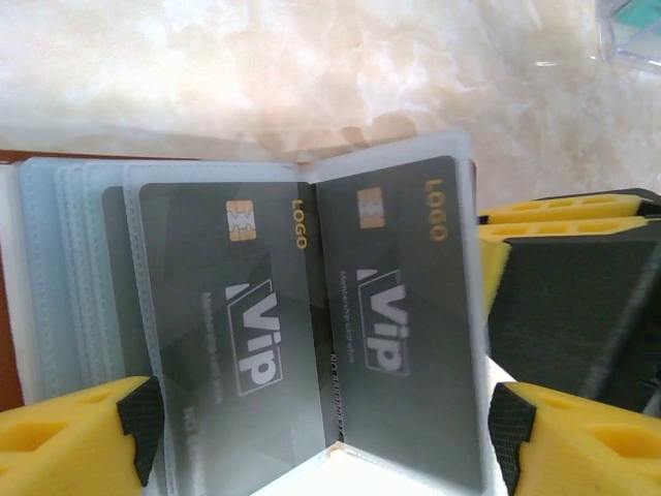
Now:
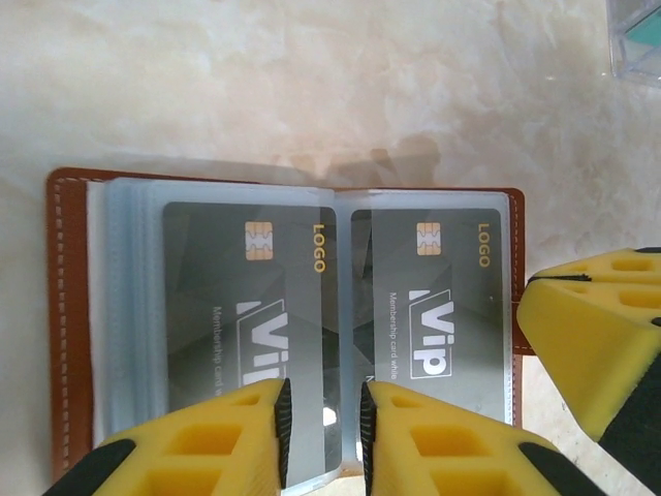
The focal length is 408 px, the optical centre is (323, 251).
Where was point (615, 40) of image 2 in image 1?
[603, 23]
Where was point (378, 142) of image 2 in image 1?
[351, 119]
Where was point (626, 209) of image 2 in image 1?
hidden
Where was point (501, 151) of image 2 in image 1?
[484, 132]
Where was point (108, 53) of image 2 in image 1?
[53, 19]
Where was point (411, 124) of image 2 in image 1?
[386, 102]
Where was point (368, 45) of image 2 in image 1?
[338, 20]
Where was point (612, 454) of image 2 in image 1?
moved
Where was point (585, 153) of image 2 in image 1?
[573, 137]
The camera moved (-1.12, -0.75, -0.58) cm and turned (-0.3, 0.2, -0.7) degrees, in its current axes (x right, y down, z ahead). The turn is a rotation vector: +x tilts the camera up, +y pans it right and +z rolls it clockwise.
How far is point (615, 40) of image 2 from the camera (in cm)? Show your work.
Match in image 1: (603, 23)
Lens distortion: small
With the camera's turn undone = (603, 23) rotated by (0.3, -0.2, 0.7) degrees = (604, 24)
Parallax in y = 24 − 40 = -16 px
Pixels from centre = 24 − 251 = -227 px
Depth = (focal length × move down − pixels from centre × move ahead) ÷ parallax = (408 × (-0.75) − (-227) × (-0.58)) ÷ (-16) = (-306 − 131.66) ÷ (-16) = -437.66 ÷ (-16) = 27.4 cm
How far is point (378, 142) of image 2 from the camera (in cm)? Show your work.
Match in image 1: (351, 119)
Lens distortion: small
With the camera's turn undone = (351, 119) rotated by (0.3, -0.2, 0.7) degrees = (351, 117)
Parallax in x = 351 − 378 = -27 px
Pixels from centre = 351 − 323 = 28 px
Depth = (focal length × move right − pixels from centre × move ahead) ÷ parallax = (408 × (-1.12) − 28 × (-0.58)) ÷ (-27) = (-456.96 − (-16.24)) ÷ (-27) = -440.72 ÷ (-27) = 16.3 cm
